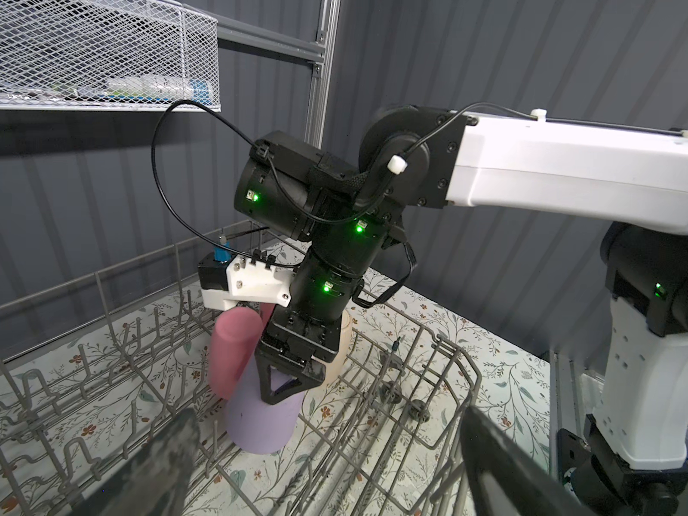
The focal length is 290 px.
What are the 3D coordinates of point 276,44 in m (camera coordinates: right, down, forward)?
(-0.141, -0.414, 0.594)

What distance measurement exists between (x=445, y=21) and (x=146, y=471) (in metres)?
0.748

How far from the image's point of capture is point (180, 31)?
1.166 feet

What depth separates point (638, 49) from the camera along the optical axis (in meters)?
0.471

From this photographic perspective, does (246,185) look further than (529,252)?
No

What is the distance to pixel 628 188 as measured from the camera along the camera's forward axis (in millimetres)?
201

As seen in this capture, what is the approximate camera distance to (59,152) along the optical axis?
381 millimetres

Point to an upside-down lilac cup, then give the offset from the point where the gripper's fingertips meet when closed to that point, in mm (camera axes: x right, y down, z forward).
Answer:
(260, 419), offset (-83, 109, 207)

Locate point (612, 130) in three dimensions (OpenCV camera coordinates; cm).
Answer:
(17.6, -7.8, 20.0)

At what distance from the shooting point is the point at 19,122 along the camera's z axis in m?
0.340

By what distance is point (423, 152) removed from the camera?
18.5 centimetres

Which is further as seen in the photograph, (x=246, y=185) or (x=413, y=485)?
(x=413, y=485)

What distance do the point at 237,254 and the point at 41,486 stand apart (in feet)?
1.126

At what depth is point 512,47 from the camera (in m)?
0.543

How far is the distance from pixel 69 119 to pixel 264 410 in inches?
17.71

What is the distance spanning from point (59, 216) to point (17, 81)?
21.8 centimetres

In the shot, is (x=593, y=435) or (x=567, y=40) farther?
(x=567, y=40)

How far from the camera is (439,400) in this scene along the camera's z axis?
515mm
